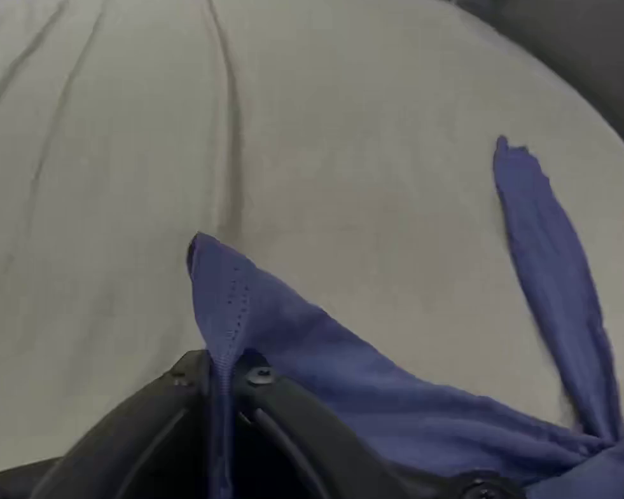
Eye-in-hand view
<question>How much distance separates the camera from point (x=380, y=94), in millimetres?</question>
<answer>I'd estimate 493mm.</answer>
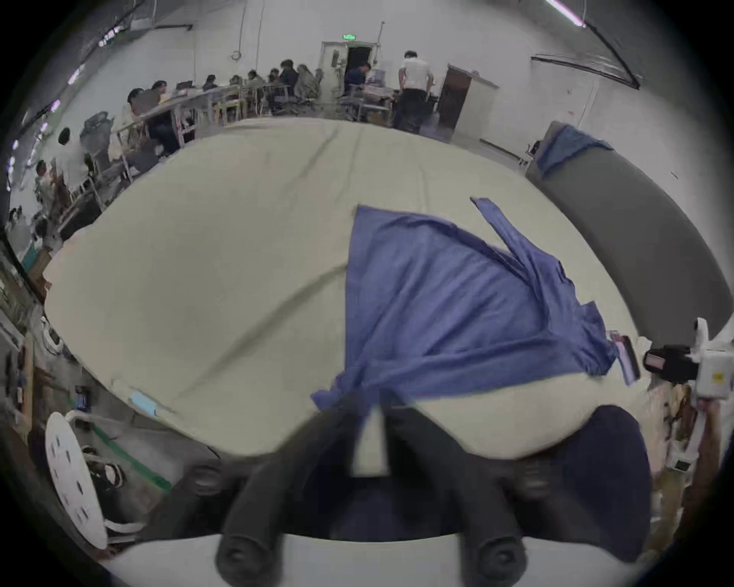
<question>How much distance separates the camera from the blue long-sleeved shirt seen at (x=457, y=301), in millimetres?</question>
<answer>I'd estimate 307mm.</answer>
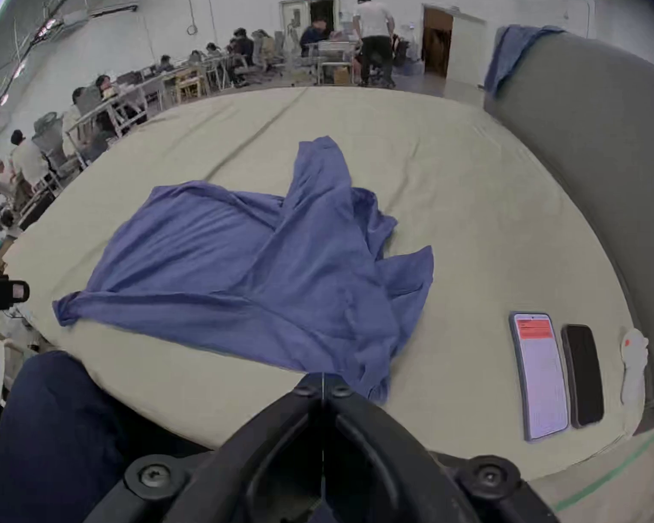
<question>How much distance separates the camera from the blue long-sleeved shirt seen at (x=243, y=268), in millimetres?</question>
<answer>I'd estimate 317mm.</answer>
